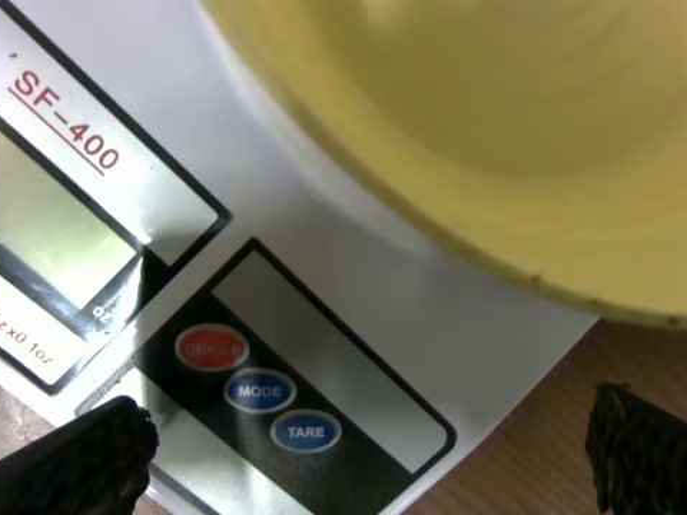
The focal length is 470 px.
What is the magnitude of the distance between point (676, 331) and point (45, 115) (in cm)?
17.4

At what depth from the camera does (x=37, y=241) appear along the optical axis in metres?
0.096

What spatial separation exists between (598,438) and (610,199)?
0.049m

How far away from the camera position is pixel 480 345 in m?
0.107

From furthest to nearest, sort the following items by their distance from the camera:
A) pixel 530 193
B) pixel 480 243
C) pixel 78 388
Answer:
pixel 78 388 → pixel 530 193 → pixel 480 243

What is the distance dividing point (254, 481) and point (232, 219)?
6.1 cm

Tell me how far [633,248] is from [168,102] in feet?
0.276

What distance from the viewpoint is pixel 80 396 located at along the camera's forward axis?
10.3 centimetres

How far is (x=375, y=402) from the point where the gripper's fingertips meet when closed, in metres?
0.012

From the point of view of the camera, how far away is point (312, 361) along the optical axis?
0.104 metres

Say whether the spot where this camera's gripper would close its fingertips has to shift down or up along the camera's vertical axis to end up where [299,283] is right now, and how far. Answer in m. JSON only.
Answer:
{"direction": "up", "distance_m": 0.028}

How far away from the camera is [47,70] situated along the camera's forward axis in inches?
3.51

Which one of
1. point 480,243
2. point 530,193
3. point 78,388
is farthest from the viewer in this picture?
point 78,388

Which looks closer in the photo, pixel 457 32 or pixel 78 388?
pixel 457 32

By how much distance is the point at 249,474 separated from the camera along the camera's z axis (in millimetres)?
108

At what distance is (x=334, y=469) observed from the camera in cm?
10.9

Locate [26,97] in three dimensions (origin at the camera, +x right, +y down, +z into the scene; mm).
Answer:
(-59, -30, 90)

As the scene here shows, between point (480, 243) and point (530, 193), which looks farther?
point (530, 193)

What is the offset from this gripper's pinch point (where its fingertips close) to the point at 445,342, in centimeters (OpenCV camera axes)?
(1.9, -1.4, 1.1)

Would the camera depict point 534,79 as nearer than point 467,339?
Yes

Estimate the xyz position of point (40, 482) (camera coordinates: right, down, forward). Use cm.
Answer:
(-4.3, 3.2, 6.8)

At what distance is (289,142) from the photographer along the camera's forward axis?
93 mm

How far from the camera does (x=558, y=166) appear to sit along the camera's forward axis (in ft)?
0.274

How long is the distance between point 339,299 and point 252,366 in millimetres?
24

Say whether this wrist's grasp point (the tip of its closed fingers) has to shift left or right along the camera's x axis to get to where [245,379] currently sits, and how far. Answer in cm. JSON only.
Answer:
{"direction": "left", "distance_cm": 2.6}

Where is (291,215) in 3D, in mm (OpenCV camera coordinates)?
(-11, -9, 97)

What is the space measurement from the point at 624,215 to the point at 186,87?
0.081 m
